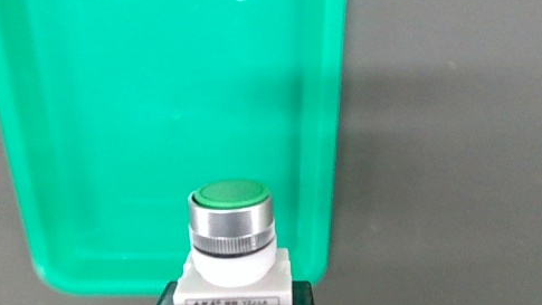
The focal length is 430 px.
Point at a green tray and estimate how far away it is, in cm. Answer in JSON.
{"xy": [160, 25], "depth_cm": 33.7}
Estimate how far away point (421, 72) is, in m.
0.357
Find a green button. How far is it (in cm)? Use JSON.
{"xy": [225, 194], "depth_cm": 14.7}
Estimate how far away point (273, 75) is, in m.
0.354
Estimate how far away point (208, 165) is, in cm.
38.3
